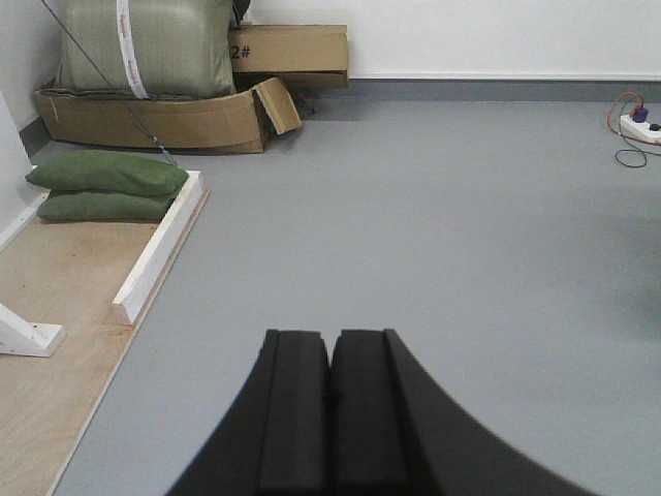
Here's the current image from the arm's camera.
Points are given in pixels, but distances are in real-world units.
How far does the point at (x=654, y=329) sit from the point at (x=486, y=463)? Roughly 1.47 m in a straight line.
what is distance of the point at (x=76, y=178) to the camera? Roughly 1.66 m.
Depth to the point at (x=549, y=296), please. The camera is 1.41 m from the point at (x=549, y=296).
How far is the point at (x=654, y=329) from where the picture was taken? Roughly 1.30 m from the viewpoint.
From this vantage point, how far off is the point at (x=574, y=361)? The point at (x=574, y=361) sits about 1.23 m away.
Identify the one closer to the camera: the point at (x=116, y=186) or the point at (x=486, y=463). That would be the point at (x=486, y=463).
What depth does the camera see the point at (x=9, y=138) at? Maybe 1.66 m.
